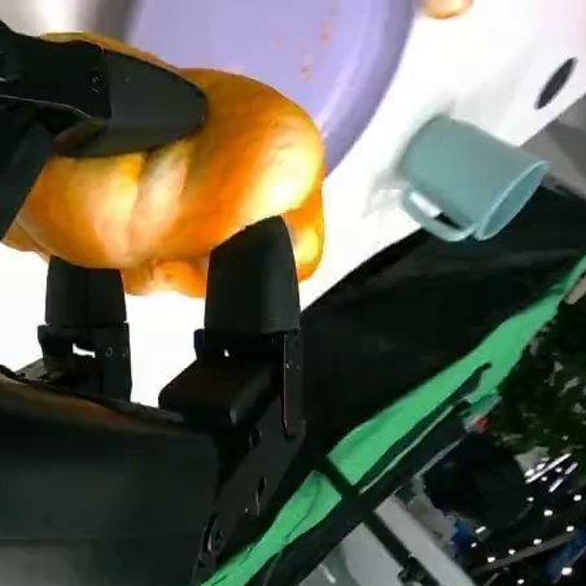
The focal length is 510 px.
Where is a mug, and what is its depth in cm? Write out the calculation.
Pixel: (468, 175)
Edge pixels: (402, 154), (518, 212)
Apparent size = sqrt((518 - 402)^2 + (212 - 154)^2) = 130 px
True size: about 11.1 cm
Depth = focal length * true size / apparent size = 510 * 11.1 / 130 = 43.5 cm
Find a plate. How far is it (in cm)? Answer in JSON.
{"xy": [332, 53], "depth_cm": 29.1}
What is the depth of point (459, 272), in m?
0.849
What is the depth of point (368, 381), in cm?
78.9
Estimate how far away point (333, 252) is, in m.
0.476
